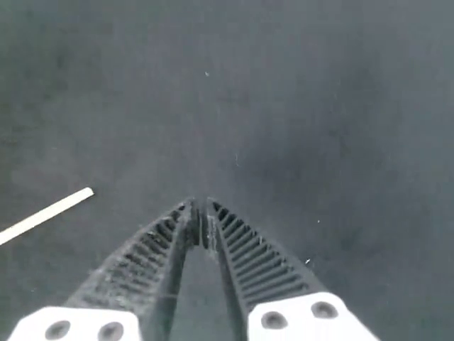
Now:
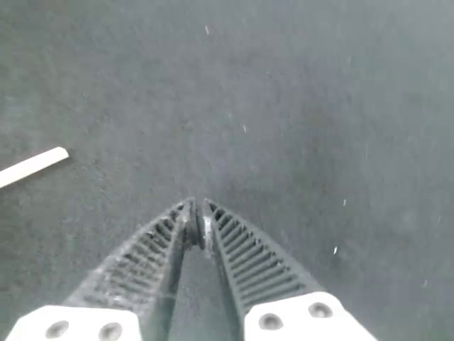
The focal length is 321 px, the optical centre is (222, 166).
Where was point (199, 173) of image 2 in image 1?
[198, 205]
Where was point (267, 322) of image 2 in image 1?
moved
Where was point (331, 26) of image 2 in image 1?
[325, 56]
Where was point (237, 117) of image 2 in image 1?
[232, 153]
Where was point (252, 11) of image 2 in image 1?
[249, 46]
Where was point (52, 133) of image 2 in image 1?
[79, 175]
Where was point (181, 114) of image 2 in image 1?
[184, 153]
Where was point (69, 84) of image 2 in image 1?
[90, 132]
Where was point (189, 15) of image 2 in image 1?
[190, 57]
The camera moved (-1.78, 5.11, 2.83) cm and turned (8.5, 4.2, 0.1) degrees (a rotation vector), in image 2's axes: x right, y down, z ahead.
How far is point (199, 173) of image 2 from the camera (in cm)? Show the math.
In image 1: (198, 205)
Lens distortion: small
Corrected for the turn = (198, 205) rotated by (-8.5, -4.2, -0.1) degrees = (173, 255)
Shift in y = 255 − 173 = 82 px
Pixels from centre = 255 − 166 = 89 px
Depth = (focal length × move down − pixels from centre × move ahead) ÷ shift = (321 × 5.11 − 89 × 2.83) ÷ 82 = (1640.31 − 251.87) ÷ 82 = 1388.44 ÷ 82 = 16.9 cm
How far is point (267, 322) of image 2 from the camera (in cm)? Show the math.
In image 1: it moved, so can't triangulate
Depth ≈ 7.7 cm
